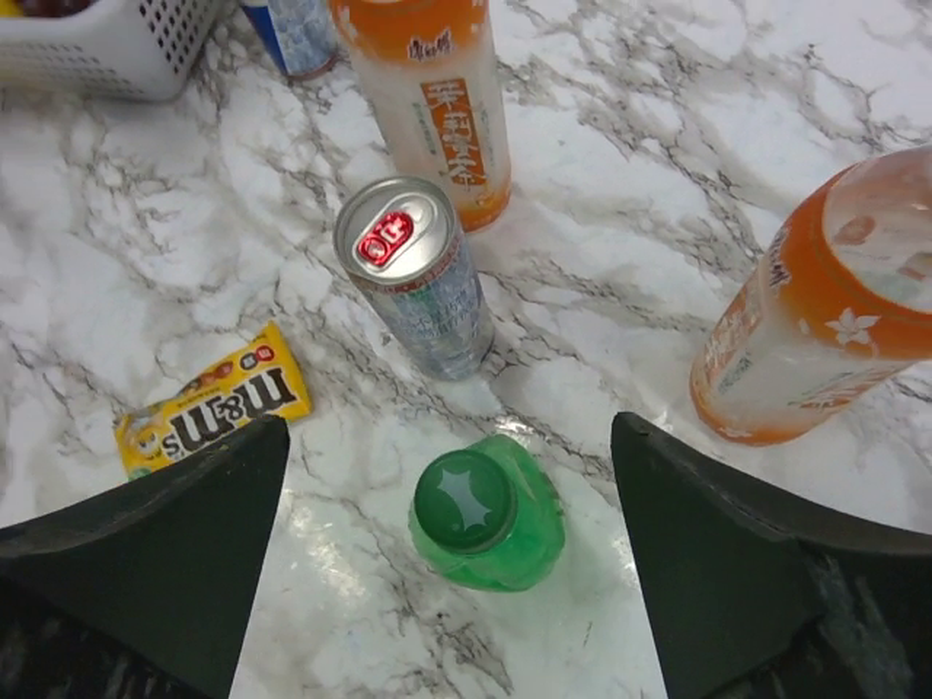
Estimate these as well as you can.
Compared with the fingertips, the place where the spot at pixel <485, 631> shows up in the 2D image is lower.
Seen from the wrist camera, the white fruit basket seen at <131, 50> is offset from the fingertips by 22.6 centimeters to the left.
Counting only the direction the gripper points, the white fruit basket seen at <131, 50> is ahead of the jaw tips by 33.4 centimeters.
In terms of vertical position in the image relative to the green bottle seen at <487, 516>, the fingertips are further up.
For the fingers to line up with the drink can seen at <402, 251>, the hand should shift 2.0 centimeters to the left.
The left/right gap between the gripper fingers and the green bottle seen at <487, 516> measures 1.1 centimeters to the right.
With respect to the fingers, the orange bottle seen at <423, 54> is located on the left.
